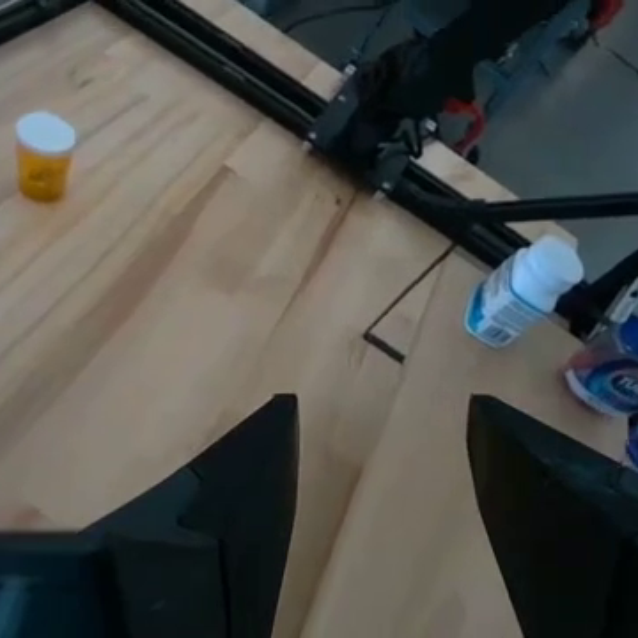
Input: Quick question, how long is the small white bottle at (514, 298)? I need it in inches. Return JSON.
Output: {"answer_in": 3.7}
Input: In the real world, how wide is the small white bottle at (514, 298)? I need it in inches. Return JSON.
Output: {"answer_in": 2.0}
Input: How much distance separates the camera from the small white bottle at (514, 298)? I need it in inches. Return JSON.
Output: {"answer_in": 16.3}
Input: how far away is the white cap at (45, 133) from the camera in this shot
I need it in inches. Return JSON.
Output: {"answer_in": 18.5}
